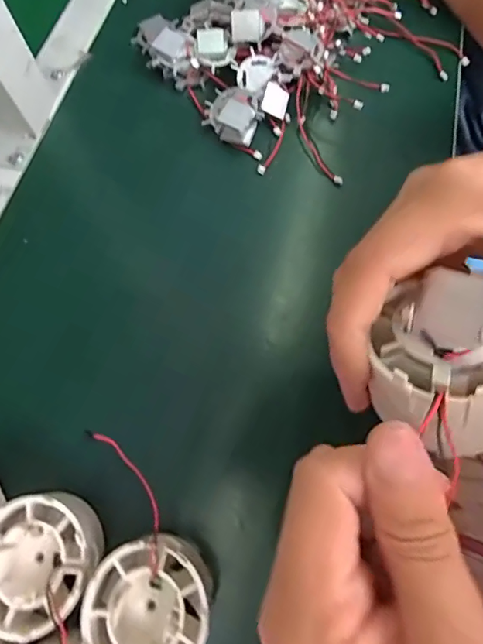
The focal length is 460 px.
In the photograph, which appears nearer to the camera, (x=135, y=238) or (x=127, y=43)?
(x=127, y=43)

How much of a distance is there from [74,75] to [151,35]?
7.1 cm

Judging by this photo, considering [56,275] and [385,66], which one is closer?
[385,66]

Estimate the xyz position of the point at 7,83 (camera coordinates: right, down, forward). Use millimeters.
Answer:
(-156, -159, 276)

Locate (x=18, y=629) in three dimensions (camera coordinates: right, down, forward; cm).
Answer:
(-9.4, 12.6, 21.5)

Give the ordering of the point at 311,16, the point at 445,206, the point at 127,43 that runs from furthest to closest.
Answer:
the point at 127,43
the point at 311,16
the point at 445,206

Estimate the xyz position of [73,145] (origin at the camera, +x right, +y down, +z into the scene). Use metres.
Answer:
(-0.144, -0.152, 0.367)

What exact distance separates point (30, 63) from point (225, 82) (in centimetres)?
14.1

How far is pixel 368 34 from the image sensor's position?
32.7 cm

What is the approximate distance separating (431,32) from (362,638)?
0.393m

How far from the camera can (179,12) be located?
0.365 meters

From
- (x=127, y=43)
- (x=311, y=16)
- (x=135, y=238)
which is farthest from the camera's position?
(x=135, y=238)

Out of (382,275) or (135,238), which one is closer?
(382,275)

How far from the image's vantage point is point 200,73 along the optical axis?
1.071ft

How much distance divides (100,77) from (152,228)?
139mm

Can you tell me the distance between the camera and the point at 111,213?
403 millimetres

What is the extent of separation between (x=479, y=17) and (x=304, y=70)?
159mm

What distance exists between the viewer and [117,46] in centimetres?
35.0

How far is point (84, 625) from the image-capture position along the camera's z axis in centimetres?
21.2

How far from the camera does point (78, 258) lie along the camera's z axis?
0.403m

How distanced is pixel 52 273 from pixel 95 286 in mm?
39

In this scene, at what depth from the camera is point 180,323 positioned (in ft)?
1.451

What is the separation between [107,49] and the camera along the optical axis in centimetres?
34.9
